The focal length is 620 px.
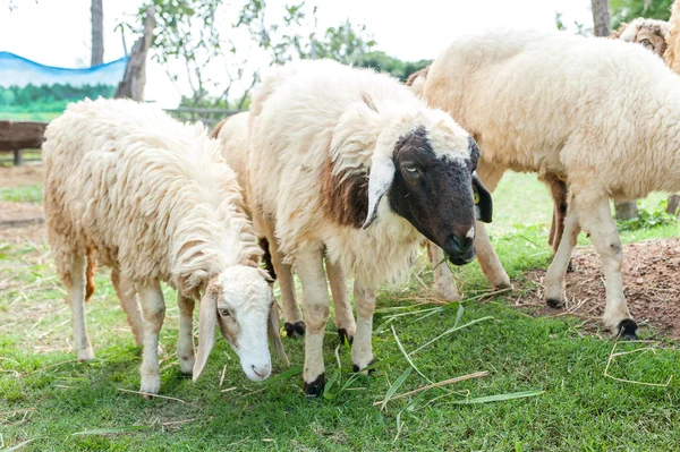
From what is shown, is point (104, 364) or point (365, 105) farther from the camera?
point (104, 364)

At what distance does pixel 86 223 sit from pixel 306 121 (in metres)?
1.75

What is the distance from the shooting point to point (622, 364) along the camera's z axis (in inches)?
140

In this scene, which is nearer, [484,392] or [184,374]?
[484,392]

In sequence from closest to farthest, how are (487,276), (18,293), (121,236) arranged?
1. (121,236)
2. (487,276)
3. (18,293)

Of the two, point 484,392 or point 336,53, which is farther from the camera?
point 336,53

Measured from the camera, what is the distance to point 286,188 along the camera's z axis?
3740mm

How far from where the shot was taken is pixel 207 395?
13.2 feet

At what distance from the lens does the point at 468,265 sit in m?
5.80

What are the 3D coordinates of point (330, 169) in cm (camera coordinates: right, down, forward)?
(-5, -32, 351)

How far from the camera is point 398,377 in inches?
150

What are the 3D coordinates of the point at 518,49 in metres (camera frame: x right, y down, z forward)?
(1.36, -1.34, 4.73)

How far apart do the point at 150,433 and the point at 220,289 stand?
957mm

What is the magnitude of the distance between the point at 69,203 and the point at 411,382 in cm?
272

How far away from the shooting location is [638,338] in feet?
12.7

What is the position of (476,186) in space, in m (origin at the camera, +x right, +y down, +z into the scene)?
(0.77, -0.22, 3.51)

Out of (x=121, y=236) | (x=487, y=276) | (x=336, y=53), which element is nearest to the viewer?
(x=121, y=236)

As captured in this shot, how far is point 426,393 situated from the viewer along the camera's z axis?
3.60m

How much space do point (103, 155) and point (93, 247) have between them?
746mm

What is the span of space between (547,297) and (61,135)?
12.5 feet

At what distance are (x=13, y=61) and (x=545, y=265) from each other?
7.77 metres

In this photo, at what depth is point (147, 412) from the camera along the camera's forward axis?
12.7 feet

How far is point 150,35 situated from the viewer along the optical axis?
8.84 m
